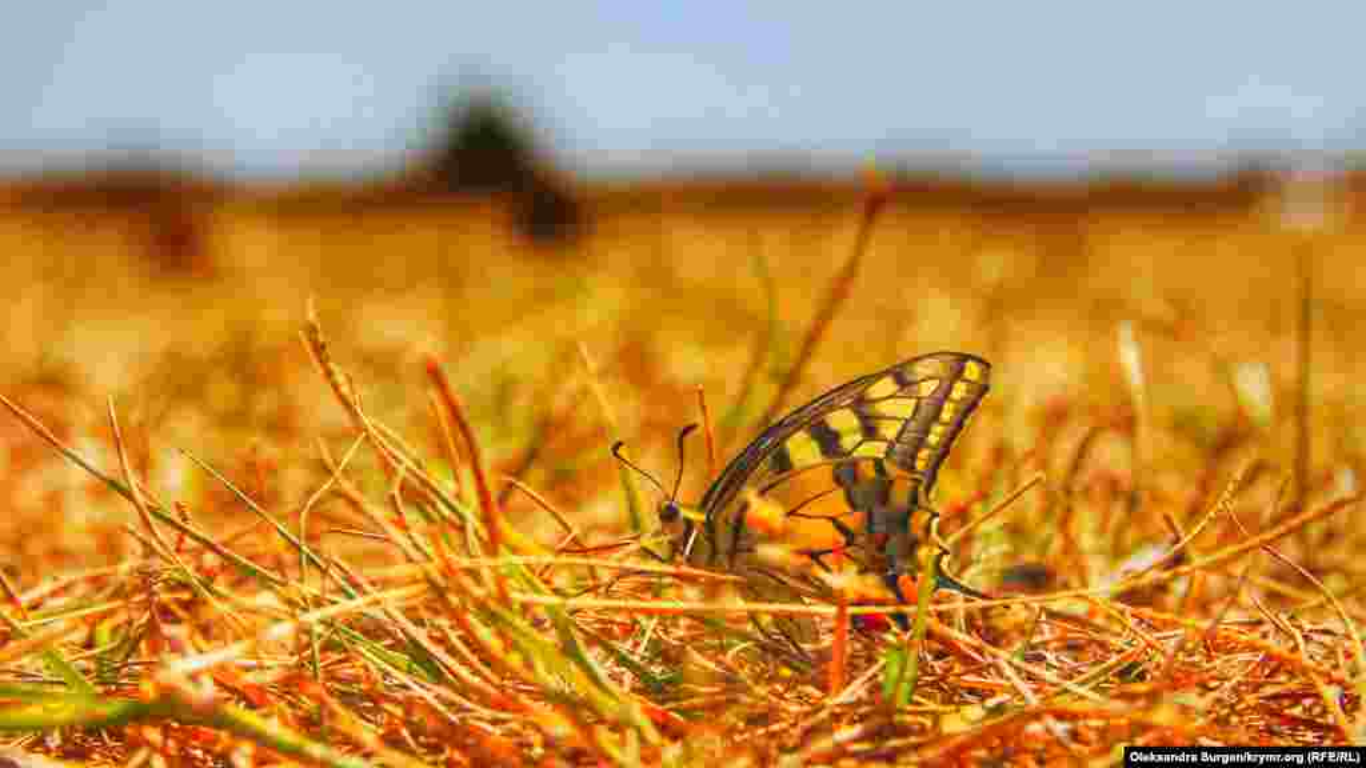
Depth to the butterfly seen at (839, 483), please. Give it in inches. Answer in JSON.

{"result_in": 8.9}

